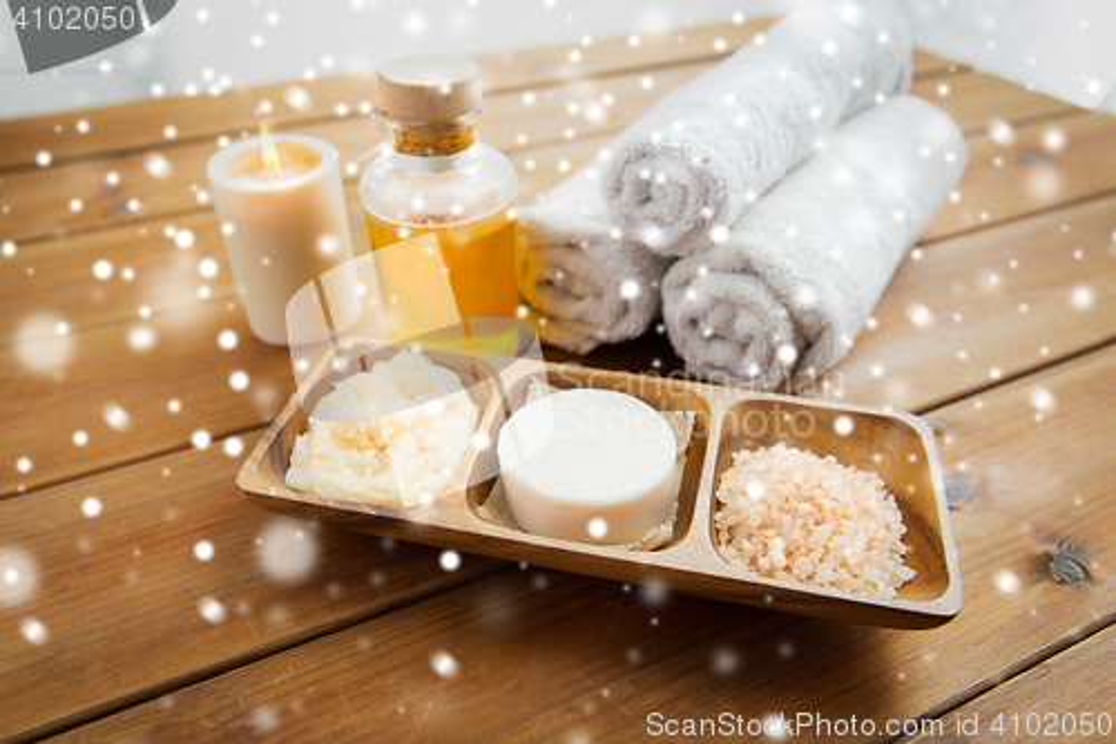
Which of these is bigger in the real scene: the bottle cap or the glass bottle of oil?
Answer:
glass bottle of oil
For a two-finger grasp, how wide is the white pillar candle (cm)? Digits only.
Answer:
6.3
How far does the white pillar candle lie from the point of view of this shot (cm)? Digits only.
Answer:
48.9
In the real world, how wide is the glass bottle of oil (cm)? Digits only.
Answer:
7.4
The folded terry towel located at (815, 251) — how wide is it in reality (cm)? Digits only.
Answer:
7.8
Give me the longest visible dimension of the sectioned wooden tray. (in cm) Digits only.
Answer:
28.6
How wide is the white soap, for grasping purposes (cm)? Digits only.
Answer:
7.5
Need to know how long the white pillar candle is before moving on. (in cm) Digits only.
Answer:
10.6
